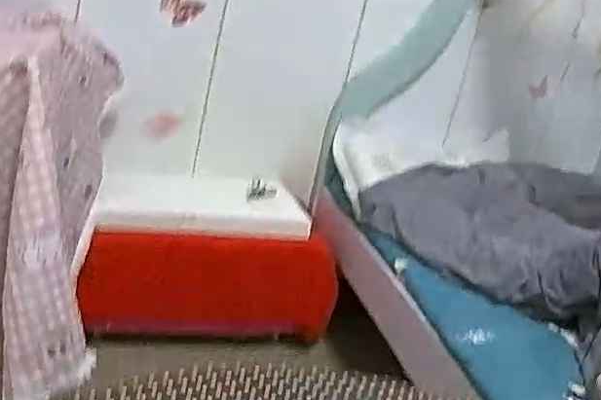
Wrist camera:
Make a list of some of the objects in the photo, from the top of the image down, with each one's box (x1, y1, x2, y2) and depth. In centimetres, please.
1. white pillow: [331, 120, 508, 216], 164.7 cm
2. red storage box: [78, 229, 338, 343], 145.3 cm

